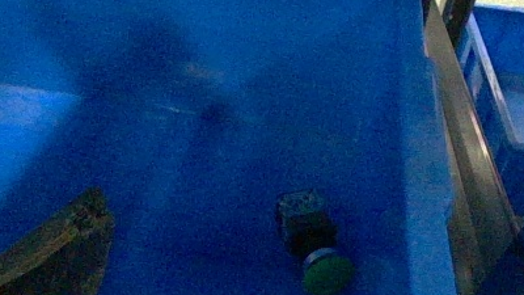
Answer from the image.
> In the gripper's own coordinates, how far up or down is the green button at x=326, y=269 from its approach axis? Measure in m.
Shift 0.213 metres down.
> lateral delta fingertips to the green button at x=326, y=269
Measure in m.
About 0.021 metres right.
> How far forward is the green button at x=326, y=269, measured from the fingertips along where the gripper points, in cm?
The green button at x=326, y=269: 17.0 centimetres.
